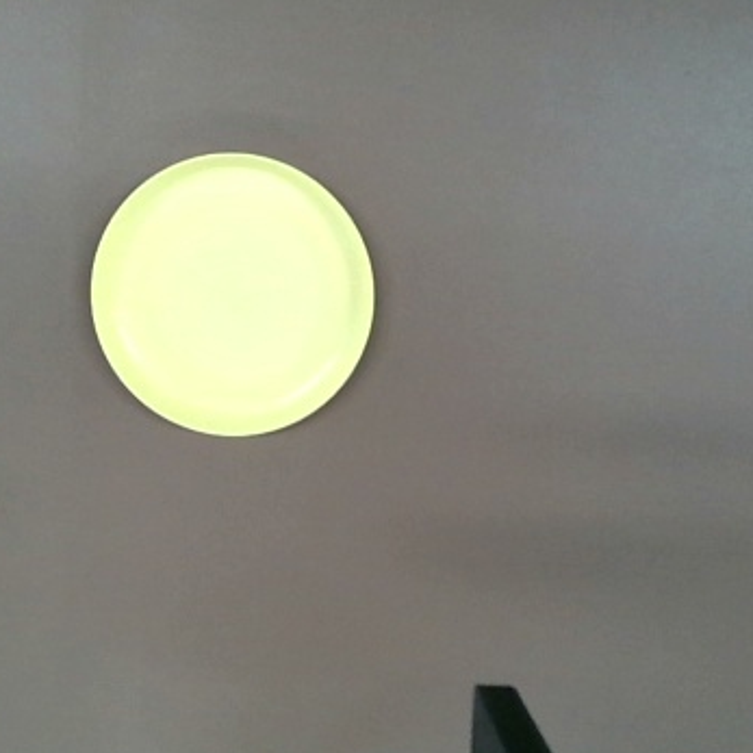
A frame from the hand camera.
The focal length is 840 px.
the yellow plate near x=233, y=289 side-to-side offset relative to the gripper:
2.3 cm to the left
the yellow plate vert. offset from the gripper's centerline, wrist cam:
8.7 cm up
